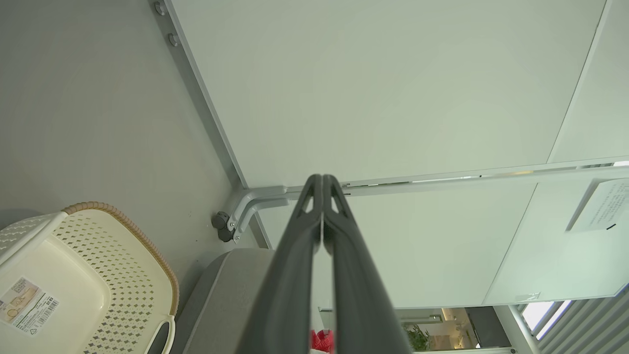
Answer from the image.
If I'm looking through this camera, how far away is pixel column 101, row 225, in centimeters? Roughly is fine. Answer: 37
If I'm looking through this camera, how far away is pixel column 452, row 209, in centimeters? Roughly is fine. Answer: 101
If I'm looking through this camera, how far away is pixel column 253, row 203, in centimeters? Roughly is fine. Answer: 102
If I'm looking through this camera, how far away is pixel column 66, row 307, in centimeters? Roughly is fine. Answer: 39
